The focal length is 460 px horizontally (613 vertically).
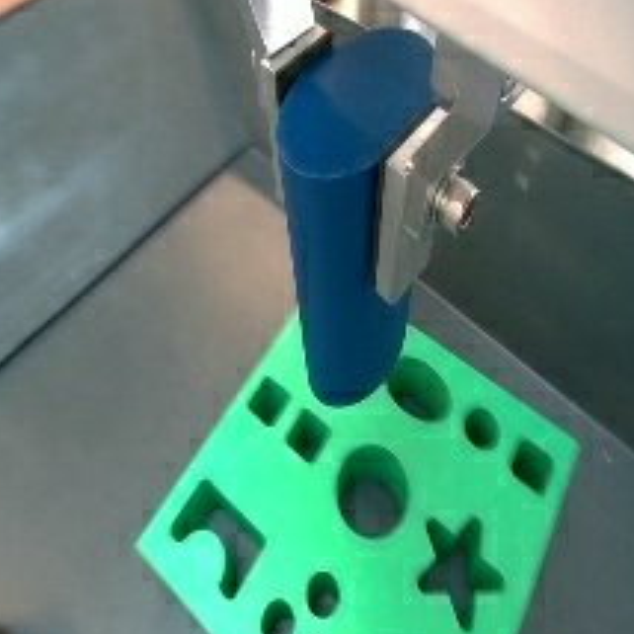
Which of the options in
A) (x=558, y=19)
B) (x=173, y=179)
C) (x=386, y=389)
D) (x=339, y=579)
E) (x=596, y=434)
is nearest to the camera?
(x=558, y=19)

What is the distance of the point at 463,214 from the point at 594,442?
14.21 inches

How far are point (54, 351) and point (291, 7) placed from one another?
0.429 meters

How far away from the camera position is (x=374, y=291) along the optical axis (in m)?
0.141

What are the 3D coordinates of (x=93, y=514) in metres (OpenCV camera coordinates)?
(-0.186, 0.123, 0.384)

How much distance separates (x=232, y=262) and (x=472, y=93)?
1.380 feet

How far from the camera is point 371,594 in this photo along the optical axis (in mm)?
300

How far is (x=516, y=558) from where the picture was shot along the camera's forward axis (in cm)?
30.5

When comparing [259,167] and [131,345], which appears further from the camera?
[259,167]

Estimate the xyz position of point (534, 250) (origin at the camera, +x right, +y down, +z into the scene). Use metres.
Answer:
(0.181, -0.042, 0.381)

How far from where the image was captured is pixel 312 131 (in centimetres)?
11.6

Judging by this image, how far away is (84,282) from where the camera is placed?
0.492 metres

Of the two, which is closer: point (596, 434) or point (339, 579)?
point (339, 579)

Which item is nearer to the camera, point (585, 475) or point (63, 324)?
point (585, 475)

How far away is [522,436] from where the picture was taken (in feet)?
1.125

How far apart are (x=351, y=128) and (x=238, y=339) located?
1.168 feet

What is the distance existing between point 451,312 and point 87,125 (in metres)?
0.392

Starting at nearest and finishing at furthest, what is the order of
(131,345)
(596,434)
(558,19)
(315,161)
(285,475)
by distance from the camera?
(558,19) < (315,161) < (285,475) < (596,434) < (131,345)

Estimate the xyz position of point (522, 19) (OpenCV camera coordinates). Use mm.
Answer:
(31, -34, 69)

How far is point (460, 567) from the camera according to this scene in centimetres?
34.3

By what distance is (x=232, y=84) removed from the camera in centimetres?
55.6

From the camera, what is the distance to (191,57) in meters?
0.526

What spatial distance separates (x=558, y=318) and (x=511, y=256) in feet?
0.182
